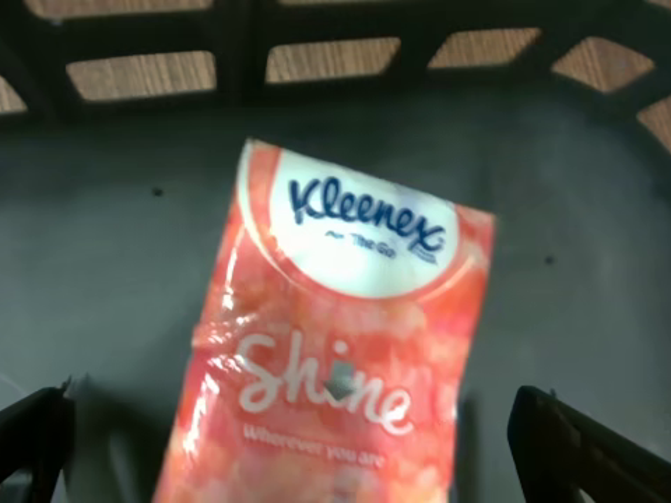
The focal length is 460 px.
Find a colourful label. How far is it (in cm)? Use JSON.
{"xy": [337, 326], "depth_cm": 8.1}
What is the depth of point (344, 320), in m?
0.08
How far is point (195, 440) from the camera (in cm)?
7.7
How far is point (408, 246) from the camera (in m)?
0.09
